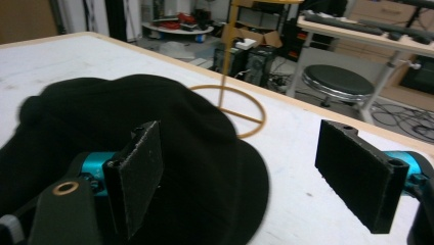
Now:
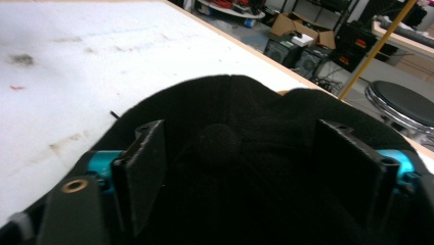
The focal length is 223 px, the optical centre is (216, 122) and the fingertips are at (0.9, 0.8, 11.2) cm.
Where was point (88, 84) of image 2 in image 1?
[7, 113]
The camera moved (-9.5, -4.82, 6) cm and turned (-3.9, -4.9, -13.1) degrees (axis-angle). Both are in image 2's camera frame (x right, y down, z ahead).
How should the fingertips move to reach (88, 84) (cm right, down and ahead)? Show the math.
Match in image 1: (7, 113)
Lens distortion: small
Corrected for the turn = (7, 113) rotated by (3.9, 4.9, 13.1) degrees = (46, 57)
Disparity in x = 46 - 88 = -42 px
Pixels from centre = 46 - 216 = -170 px
Depth = (focal length * move right - pixels from centre * move ahead) / disparity = (223 * (-9.5) - (-170) * 6) / (-42) = (-2118.5 - (-1020)) / (-42) = -1098.5 / (-42) = 26.2 cm
Right of the camera ~ -15.2 cm
Down from the camera ~ -4.6 cm
From the fingertips = (right, down, depth) - fingertips = (-15.2, -4.6, 26.2) - (0.9, 0.8, 11.2) = (-16.1, -5.4, 15.0) cm
If I closed now, would that point be between the fingertips? no
